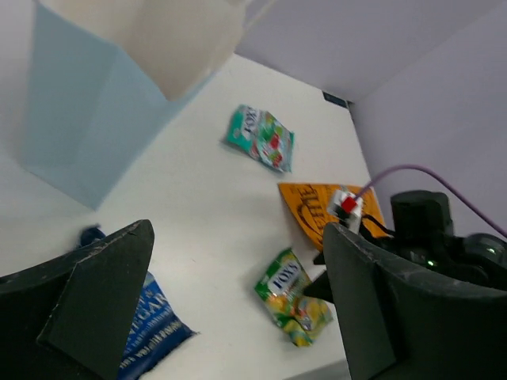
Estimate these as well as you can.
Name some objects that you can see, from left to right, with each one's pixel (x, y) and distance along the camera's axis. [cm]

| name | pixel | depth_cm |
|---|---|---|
| light blue box | [92, 110] | 27.4 |
| blue snack bag | [155, 332] | 37.5 |
| teal snack bag | [257, 132] | 64.7 |
| green snack bag | [303, 317] | 51.9 |

